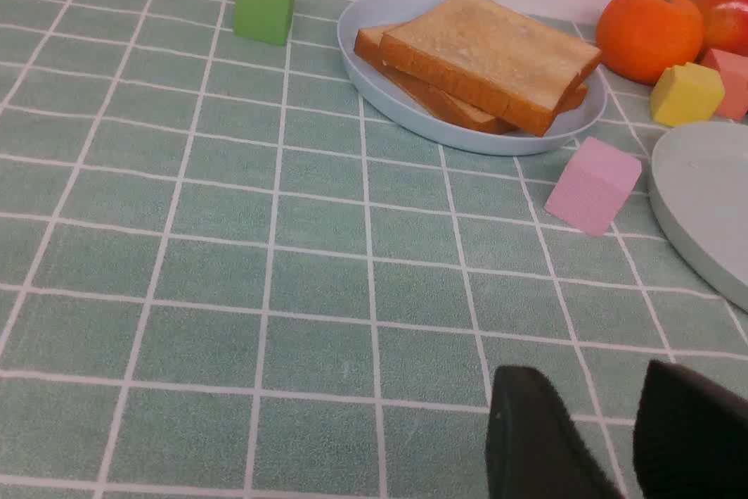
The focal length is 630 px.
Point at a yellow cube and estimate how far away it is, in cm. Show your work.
Pixel: (689, 91)
Endpoints: (680, 65), (691, 121)
Apparent size = √((691 - 680)² + (121 - 65)²) = 57 px
Physical size ≈ 3.9 cm
Depth = focal length × physical size / apparent size = 630 × 3.9 / 57 = 43.1 cm
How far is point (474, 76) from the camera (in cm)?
37.2
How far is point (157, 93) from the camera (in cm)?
35.4
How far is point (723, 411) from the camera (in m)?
0.098
